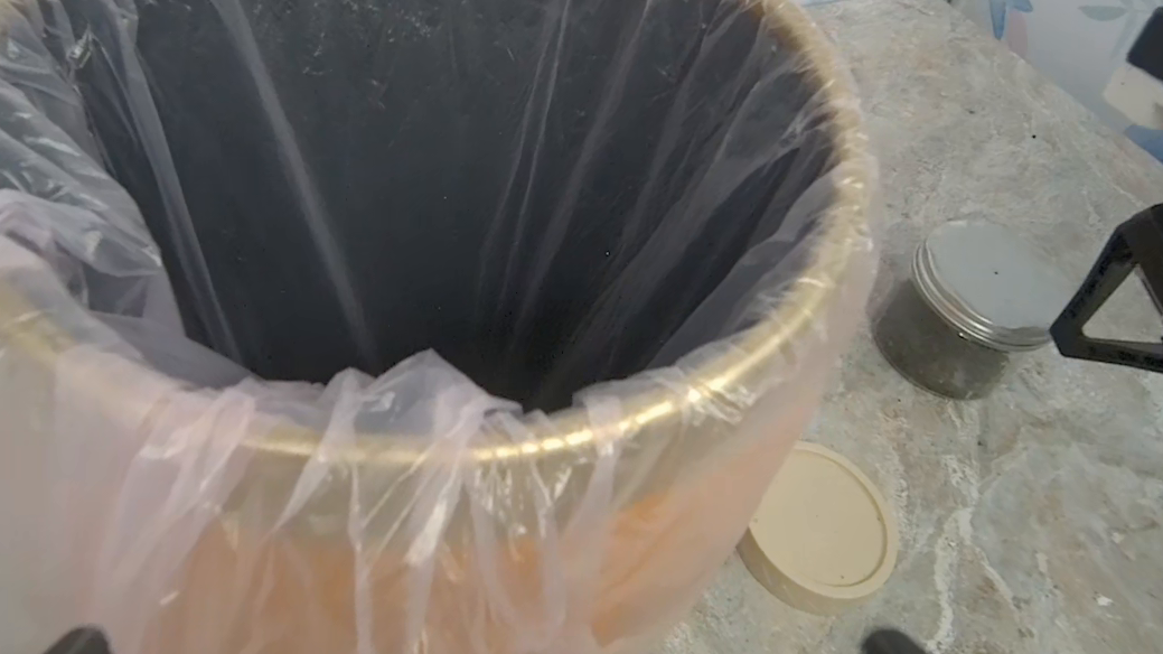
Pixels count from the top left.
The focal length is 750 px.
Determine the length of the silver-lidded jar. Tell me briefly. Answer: Looks like 101 mm.
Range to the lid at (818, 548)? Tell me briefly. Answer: 375 mm.
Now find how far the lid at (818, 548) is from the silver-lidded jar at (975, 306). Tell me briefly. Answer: Roughly 159 mm.
